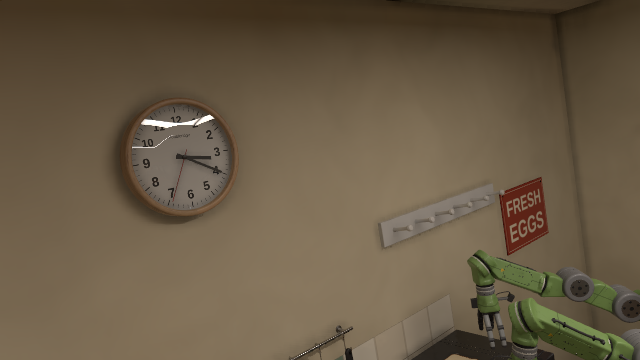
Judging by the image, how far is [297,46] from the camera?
4.885ft

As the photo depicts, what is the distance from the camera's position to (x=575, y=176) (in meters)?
2.730

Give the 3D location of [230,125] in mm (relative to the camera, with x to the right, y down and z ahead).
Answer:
(-250, -152, 1327)

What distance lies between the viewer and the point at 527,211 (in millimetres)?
2355

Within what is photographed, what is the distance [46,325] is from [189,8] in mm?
842

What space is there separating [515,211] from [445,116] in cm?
66.8

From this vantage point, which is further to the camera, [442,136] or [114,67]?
[442,136]

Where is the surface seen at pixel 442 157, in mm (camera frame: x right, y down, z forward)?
(501, -92, 1942)

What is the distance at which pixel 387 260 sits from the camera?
1.711 metres

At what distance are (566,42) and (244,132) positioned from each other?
2.129 metres

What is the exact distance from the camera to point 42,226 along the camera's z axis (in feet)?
3.369

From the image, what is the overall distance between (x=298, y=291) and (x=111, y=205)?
61.0 cm

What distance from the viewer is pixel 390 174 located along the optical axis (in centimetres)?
173.9

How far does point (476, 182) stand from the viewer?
2.092 meters

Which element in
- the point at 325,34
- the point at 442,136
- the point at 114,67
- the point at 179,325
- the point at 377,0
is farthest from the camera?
the point at 442,136

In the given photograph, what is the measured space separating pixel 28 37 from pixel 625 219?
2.810 m

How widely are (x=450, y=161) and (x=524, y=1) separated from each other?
0.873m

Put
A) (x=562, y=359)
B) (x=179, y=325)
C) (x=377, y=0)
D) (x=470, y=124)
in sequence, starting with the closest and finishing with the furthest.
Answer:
(x=179, y=325) < (x=377, y=0) < (x=470, y=124) < (x=562, y=359)

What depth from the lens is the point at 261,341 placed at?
4.474 feet

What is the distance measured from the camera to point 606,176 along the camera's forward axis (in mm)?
2606

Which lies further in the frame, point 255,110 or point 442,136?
point 442,136

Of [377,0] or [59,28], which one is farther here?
[377,0]

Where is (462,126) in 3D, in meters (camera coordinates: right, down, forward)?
(0.612, -0.230, 2.041)
